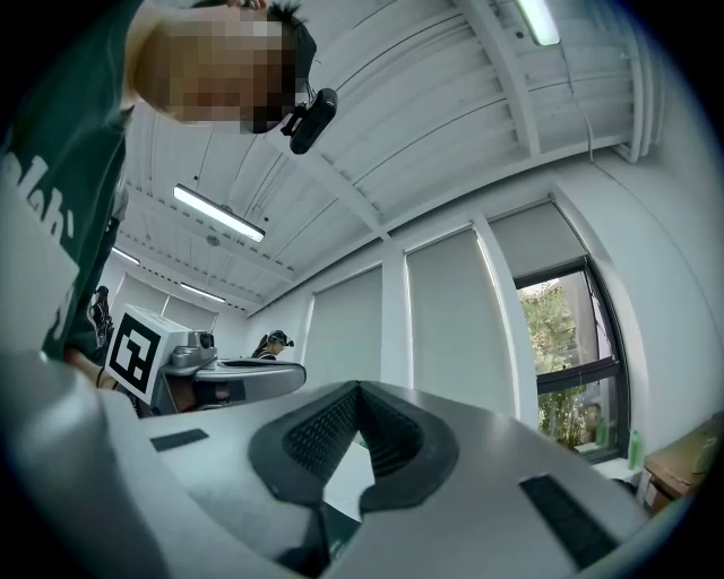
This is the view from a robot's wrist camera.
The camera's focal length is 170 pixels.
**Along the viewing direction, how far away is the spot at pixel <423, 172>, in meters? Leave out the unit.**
1.285

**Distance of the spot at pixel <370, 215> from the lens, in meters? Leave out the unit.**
1.522

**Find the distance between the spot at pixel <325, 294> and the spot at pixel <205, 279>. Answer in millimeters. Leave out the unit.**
2565

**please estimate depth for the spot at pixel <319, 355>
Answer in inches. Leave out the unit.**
80.9

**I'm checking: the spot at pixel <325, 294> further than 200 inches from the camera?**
No.

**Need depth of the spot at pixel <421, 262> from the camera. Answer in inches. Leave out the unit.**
64.4

